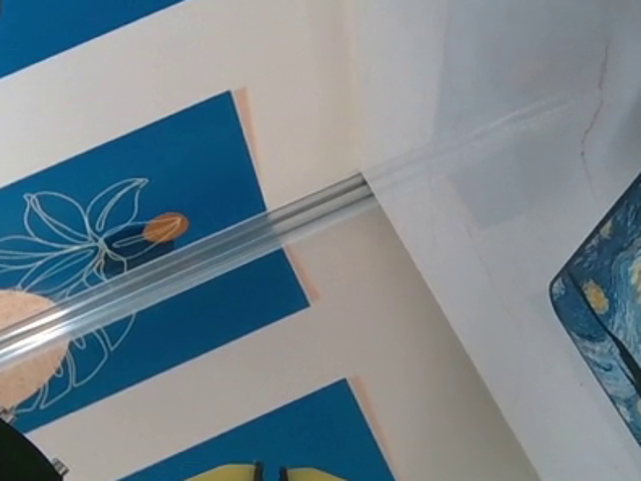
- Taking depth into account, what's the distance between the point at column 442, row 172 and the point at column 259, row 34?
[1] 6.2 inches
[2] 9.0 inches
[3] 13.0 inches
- [2]
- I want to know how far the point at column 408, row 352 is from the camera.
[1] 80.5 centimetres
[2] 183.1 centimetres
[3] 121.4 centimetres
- [1]
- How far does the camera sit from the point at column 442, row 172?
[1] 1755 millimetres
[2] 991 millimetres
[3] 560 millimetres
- [3]
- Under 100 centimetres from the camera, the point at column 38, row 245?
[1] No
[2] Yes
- [2]
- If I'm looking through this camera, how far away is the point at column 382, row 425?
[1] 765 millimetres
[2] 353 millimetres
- [1]
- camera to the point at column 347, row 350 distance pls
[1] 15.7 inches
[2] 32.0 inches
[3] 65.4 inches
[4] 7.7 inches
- [2]
